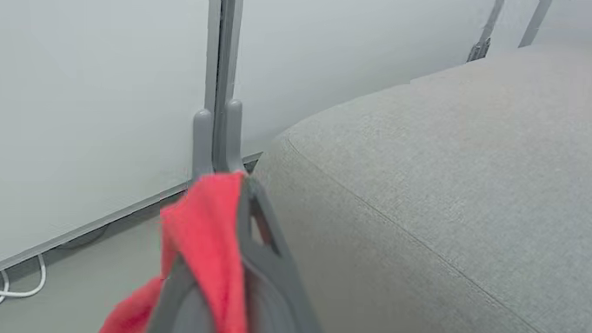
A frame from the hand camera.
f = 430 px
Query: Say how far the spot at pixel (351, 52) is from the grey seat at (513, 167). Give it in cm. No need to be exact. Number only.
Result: 59
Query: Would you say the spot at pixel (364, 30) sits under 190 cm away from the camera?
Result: Yes
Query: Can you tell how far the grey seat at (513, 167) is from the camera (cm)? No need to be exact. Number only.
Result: 54
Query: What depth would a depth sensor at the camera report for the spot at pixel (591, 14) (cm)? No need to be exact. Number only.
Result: 127
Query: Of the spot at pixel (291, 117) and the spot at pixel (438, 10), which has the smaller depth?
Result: spot at pixel (291, 117)
